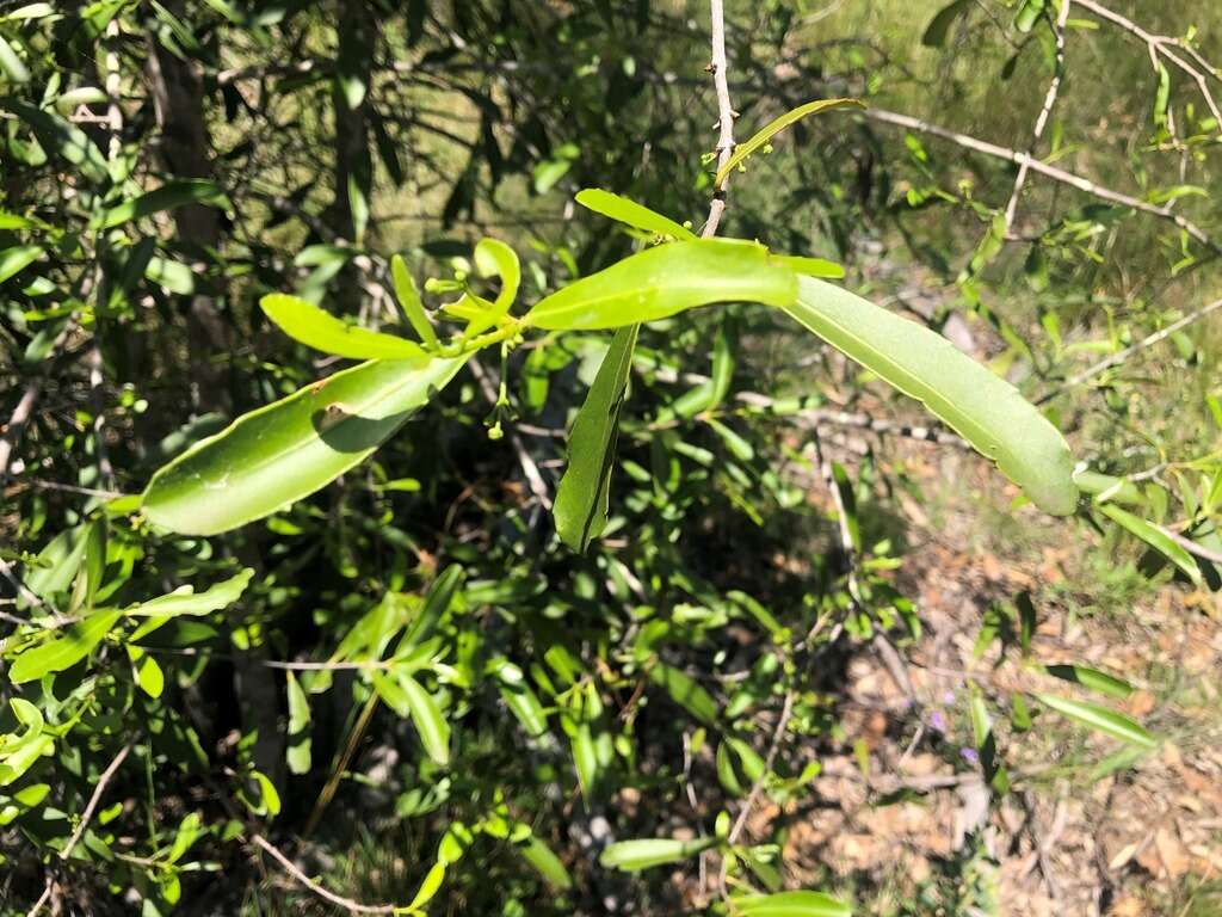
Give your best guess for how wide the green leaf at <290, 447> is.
0.9 inches
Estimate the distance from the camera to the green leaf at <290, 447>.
11.1 inches
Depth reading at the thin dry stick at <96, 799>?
18.6 inches
